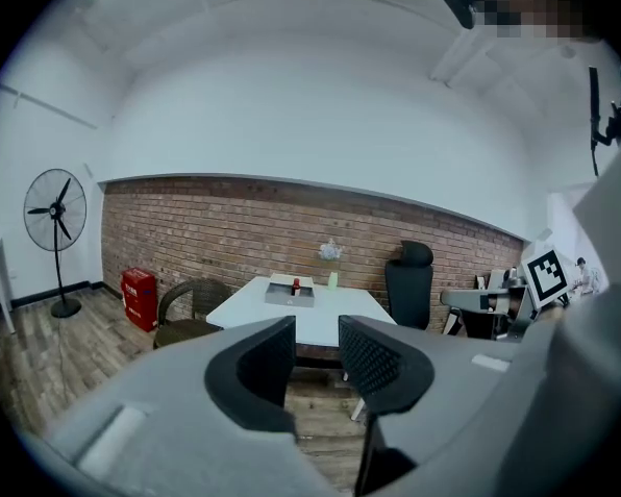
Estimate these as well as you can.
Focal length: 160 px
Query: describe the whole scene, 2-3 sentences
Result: A wide-angle camera looks past dark gripper fingers at a white table holding a grey tray, a pale green object and a flower-like decoration. Behind it is a brick wall with white wall above, and a black high-backed chair and a brown chair sit near the table. A standing fan and a red case are on the wood-look floor at left, and a black-and-white square marker is on the right.
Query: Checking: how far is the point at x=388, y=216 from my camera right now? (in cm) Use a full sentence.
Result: The photo places the point at x=388, y=216 at a depth of 106.5cm.
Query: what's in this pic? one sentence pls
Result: A fisheye view past a gripper's two black fingers toward a white table in a room with a half-brick, half-white wall.
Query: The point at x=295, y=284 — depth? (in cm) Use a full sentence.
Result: The distance from the camera to the point at x=295, y=284 comes out to 82.3cm.
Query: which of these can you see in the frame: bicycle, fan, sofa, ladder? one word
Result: Fan
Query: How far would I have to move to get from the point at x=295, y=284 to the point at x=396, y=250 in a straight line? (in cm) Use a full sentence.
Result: The distance separating the point at x=295, y=284 and the point at x=396, y=250 is roughly 79.1cm.
